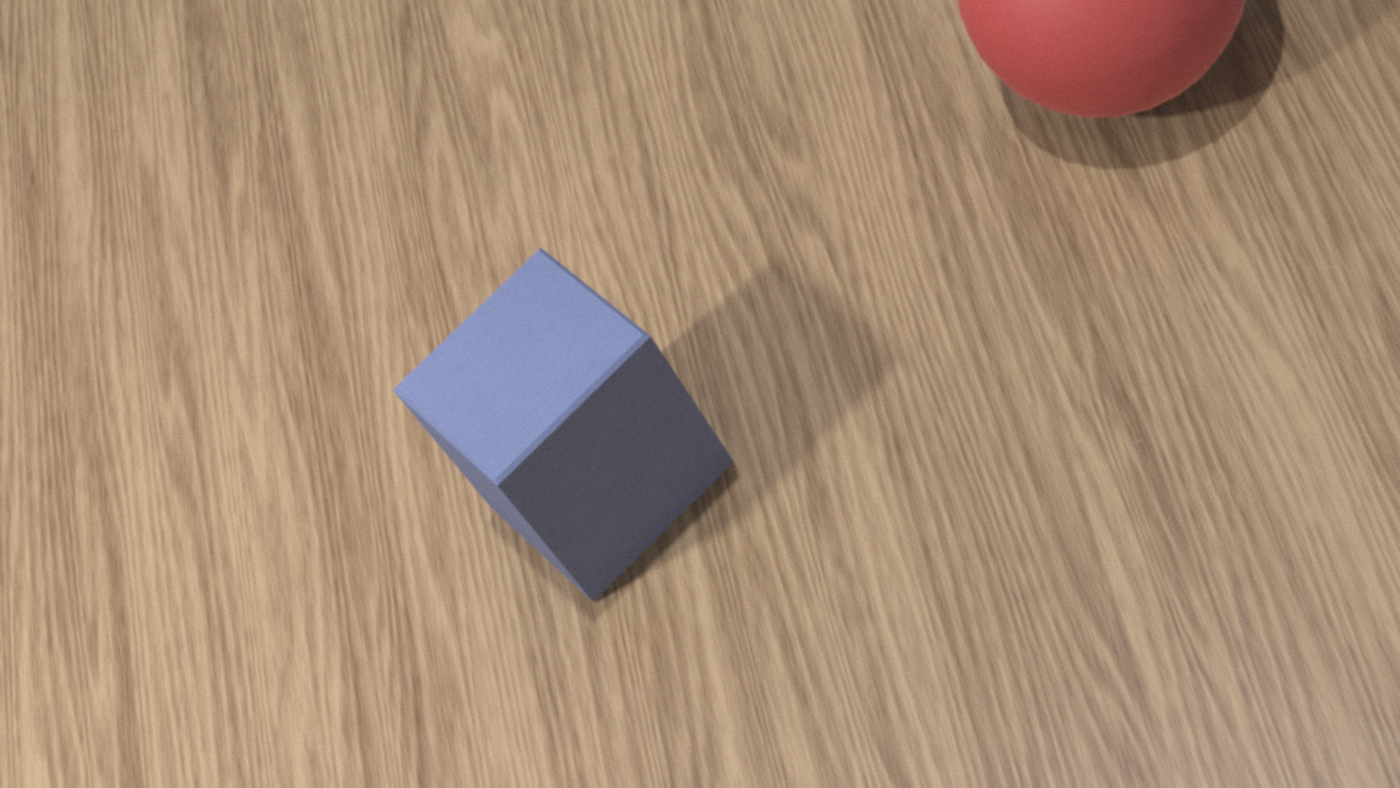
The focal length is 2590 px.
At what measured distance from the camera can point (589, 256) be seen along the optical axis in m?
0.813

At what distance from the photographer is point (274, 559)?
793mm

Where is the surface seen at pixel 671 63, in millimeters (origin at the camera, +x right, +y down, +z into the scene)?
(-9, -108, 844)

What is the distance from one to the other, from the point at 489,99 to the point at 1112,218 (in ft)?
0.737

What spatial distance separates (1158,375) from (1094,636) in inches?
3.19

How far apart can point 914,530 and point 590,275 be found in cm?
14.9

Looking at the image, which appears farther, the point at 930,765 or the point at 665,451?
the point at 665,451

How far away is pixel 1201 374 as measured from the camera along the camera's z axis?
716 mm

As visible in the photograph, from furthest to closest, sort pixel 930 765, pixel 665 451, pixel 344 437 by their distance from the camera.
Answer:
pixel 344 437 → pixel 665 451 → pixel 930 765

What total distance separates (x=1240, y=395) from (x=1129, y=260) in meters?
0.058

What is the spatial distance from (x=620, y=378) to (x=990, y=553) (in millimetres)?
112

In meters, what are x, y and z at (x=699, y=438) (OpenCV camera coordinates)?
(0.000, 0.013, 0.736)

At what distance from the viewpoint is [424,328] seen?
0.821 m

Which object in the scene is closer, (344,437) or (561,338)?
(561,338)

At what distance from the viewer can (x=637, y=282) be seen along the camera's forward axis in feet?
2.629

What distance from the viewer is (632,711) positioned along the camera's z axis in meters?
0.722

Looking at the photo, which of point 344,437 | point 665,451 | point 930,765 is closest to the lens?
point 930,765

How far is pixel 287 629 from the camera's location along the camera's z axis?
30.62 inches

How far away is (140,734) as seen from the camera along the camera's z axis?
30.56 inches

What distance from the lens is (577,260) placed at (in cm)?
81.4

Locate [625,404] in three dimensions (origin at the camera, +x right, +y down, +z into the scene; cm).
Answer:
(-2.0, 0.3, 70.6)

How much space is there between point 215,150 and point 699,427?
251 millimetres

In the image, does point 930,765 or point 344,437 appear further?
point 344,437
